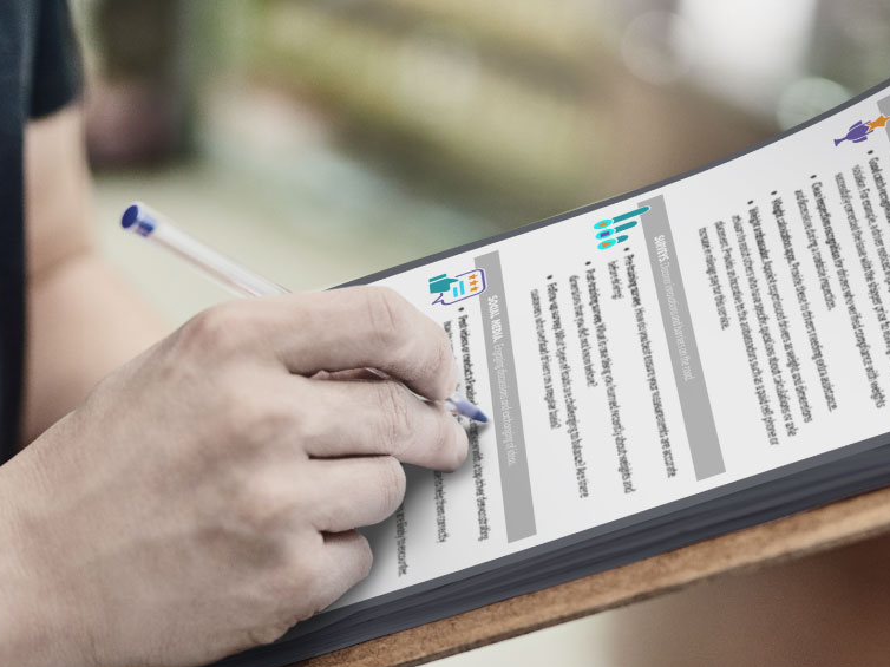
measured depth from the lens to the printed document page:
14 in
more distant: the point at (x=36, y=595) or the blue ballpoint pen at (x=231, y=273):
the blue ballpoint pen at (x=231, y=273)
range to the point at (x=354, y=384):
14 in
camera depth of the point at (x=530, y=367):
15 in
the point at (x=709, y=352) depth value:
14 in
